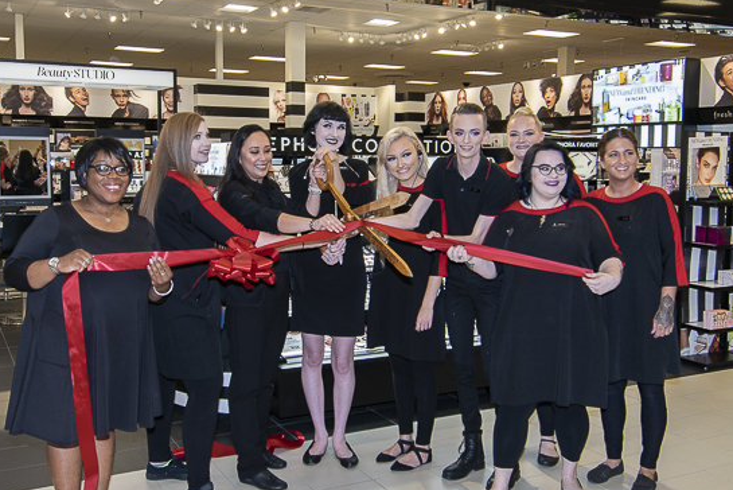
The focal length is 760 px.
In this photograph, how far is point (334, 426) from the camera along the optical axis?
4.00 metres

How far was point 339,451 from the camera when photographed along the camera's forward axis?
3869 millimetres

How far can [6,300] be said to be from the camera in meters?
8.65

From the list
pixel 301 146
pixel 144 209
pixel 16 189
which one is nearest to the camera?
pixel 144 209

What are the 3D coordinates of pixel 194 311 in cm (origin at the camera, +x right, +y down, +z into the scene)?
(-72, 28, 313)

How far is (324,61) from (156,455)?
1737cm

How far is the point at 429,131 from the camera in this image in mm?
12441

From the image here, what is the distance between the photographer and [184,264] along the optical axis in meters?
3.05

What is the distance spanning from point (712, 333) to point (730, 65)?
17.7 ft

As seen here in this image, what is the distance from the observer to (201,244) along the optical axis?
3.19 m

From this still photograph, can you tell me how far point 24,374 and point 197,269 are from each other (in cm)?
78

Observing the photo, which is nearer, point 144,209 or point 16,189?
point 144,209

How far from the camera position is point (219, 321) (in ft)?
10.9

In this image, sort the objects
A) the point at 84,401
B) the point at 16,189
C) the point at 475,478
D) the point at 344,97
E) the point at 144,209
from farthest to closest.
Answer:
the point at 344,97 → the point at 16,189 → the point at 475,478 → the point at 144,209 → the point at 84,401

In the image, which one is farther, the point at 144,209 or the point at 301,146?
the point at 301,146

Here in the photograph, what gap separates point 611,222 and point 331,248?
135 centimetres

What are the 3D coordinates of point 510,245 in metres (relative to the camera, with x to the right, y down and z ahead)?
(0.62, 0.00, 3.29)

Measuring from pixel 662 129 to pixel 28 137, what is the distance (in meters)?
7.66

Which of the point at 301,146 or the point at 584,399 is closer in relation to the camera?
the point at 584,399

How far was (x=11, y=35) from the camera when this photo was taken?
1615 centimetres

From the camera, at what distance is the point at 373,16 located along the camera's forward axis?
13664 millimetres

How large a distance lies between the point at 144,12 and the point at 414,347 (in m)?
11.6

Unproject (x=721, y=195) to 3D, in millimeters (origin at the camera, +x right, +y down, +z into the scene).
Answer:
(2786, -388, 6057)
